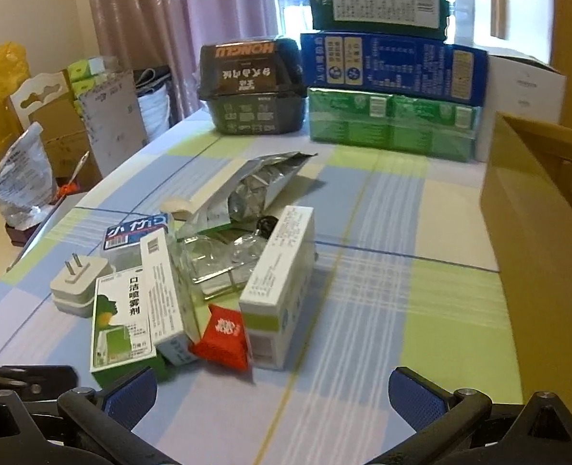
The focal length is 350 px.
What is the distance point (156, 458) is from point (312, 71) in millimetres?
553

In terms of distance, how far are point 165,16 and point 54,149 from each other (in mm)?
816

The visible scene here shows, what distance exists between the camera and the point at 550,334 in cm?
18.8

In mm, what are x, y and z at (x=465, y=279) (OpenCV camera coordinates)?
(174, 41, 316)

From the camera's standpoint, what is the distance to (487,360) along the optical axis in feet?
0.79

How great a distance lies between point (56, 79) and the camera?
49.17 inches

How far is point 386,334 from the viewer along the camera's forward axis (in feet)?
0.90

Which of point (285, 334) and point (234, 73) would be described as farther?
point (234, 73)

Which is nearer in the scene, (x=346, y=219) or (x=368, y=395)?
(x=368, y=395)

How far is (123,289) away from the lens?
0.29 meters

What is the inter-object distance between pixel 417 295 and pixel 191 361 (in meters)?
0.20

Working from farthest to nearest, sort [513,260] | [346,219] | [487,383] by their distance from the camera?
[346,219] > [513,260] > [487,383]

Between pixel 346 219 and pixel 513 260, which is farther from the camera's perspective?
pixel 346 219

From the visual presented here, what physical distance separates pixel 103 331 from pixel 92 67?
4.485 feet

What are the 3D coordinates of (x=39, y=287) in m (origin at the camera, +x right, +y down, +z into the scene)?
(-0.288, 0.054, 0.347)

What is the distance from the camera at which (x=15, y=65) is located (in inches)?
42.54

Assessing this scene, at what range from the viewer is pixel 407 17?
16.54 inches

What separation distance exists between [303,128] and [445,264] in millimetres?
397

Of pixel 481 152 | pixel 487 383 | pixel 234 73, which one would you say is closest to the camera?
pixel 487 383

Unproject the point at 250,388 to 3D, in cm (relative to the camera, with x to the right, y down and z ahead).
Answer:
(-2.5, 11.1, 24.0)

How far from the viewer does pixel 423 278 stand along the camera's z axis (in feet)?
1.05

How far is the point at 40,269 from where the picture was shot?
0.37 meters

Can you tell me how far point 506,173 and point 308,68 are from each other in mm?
337
